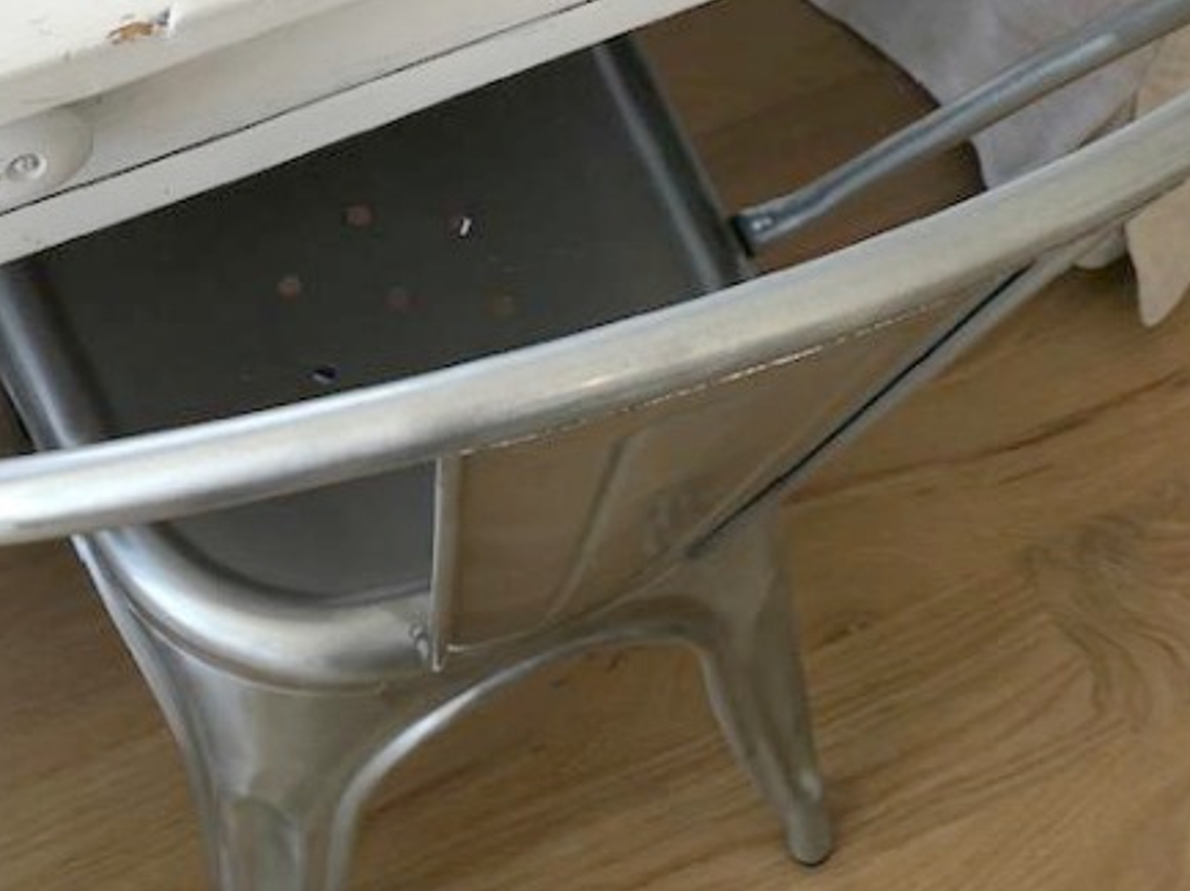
Query: Guess the length of the chair seat.
(1) 0.15 metres
(2) 0.04 metres
(3) 0.07 metres
(4) 0.32 metres
Result: (4) 0.32 metres
Query: Is the chair seat nearer to the camera than the white knob on table, or the other way round?
(1) the white knob on table
(2) the chair seat
Result: (1) the white knob on table
